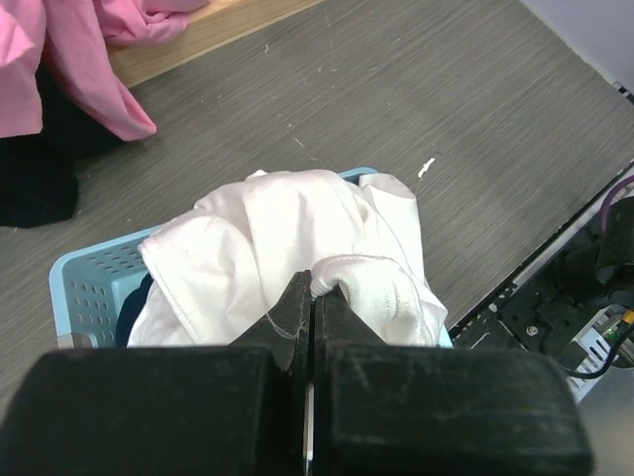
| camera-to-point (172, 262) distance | 24 centimeters |
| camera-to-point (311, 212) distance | 22 centimeters |
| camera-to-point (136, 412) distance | 3 centimeters |
